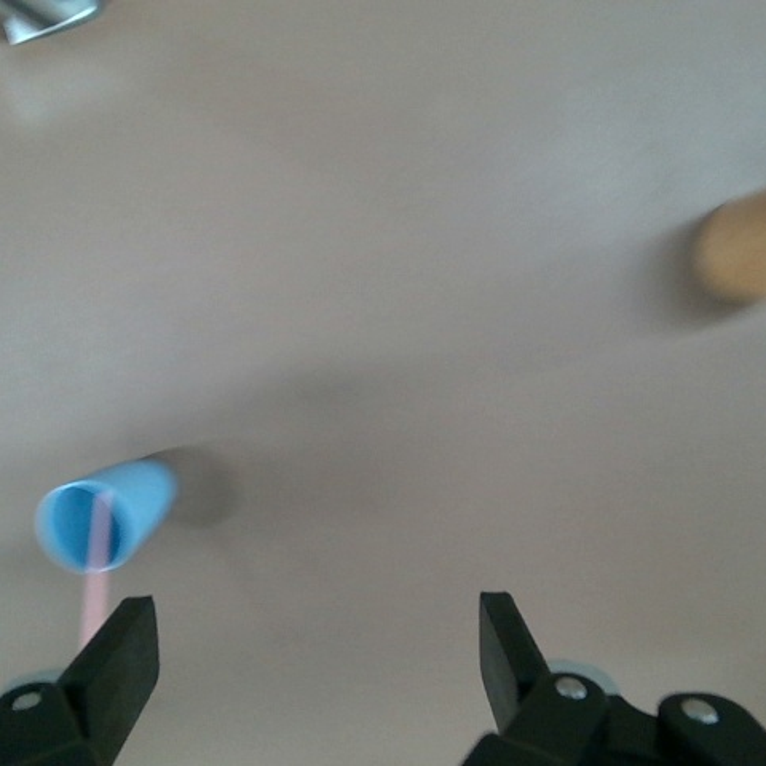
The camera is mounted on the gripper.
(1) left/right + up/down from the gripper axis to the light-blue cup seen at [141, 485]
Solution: The gripper should go 0.174 metres to the left and 0.069 metres down.
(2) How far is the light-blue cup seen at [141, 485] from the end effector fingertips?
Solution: Close to 0.409 metres.
